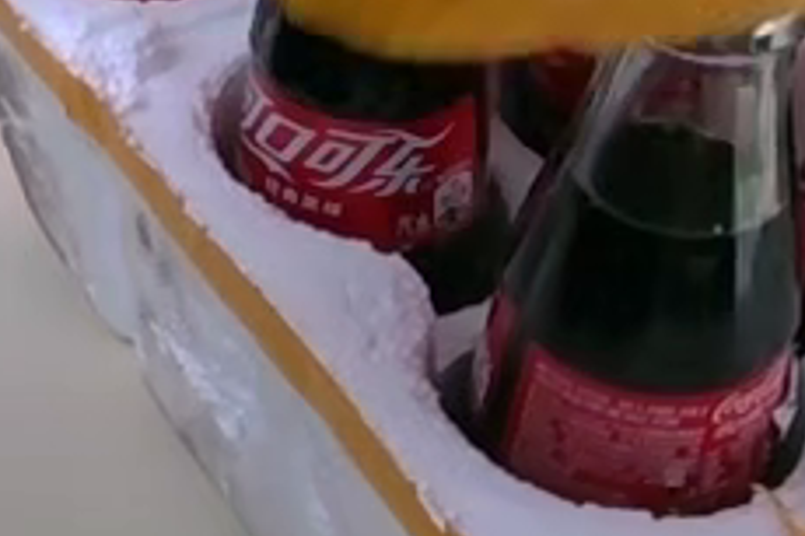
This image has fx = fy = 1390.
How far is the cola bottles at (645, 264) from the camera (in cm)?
20.8
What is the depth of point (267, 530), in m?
0.297
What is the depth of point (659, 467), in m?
0.214
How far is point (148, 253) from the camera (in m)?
0.294
